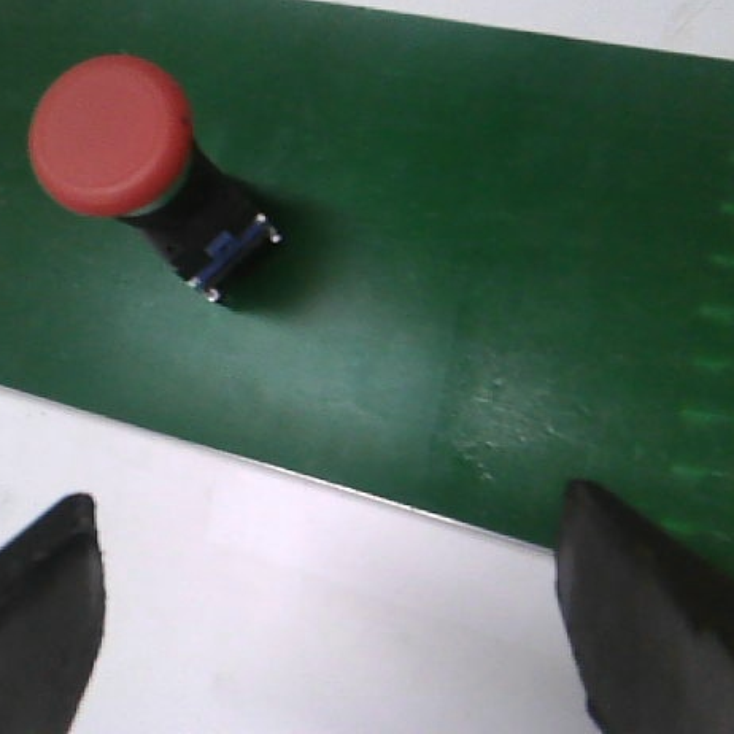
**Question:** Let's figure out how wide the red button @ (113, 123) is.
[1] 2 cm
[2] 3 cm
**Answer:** 2

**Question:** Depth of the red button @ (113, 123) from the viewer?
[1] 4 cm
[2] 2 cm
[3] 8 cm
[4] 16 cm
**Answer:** 4

